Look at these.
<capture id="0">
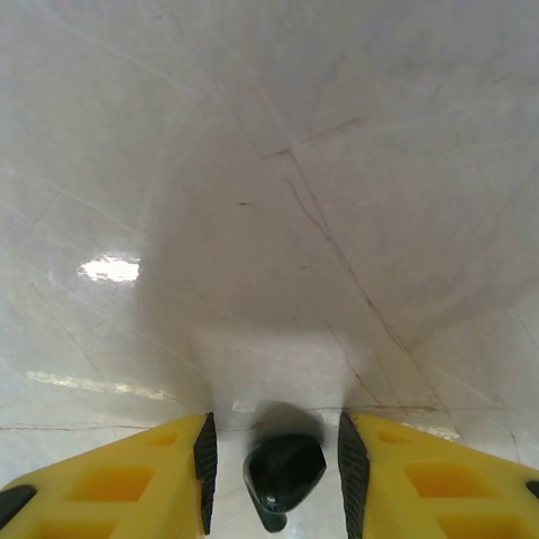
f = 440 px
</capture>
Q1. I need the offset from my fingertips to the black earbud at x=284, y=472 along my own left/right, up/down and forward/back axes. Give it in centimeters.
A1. right: 0.1 centimeters; down: 0.2 centimeters; back: 0.7 centimeters

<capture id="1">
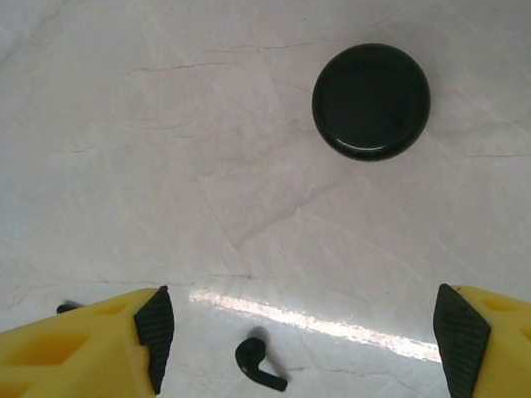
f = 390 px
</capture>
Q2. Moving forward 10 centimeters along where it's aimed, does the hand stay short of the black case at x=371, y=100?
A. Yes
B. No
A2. B.

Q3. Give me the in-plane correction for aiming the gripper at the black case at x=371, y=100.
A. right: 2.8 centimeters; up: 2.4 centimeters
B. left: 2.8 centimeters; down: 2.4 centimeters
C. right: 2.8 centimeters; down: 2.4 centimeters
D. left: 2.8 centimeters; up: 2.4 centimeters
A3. A.

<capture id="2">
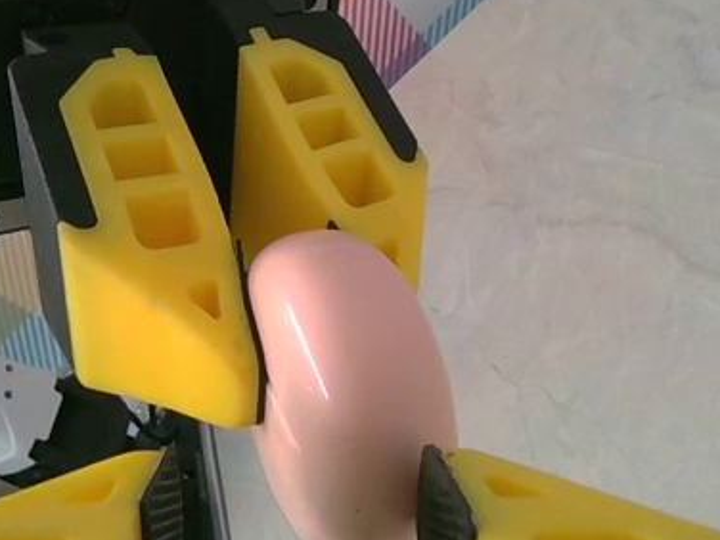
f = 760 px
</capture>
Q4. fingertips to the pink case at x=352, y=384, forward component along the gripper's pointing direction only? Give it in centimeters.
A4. 0.6 centimeters

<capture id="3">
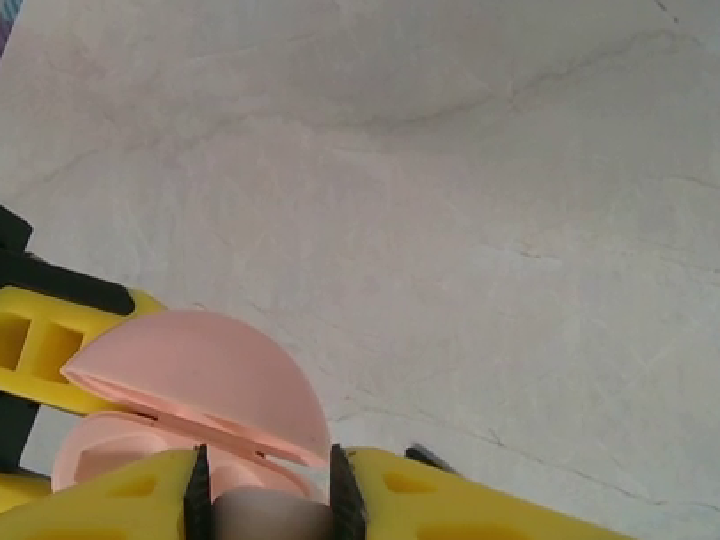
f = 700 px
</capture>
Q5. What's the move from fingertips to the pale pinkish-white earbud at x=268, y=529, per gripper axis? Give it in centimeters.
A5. left: 0.0 centimeters; down: 0.1 centimeters; back: 0.6 centimeters

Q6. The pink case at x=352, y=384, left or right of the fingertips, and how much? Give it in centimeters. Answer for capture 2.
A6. right: 0.7 centimeters

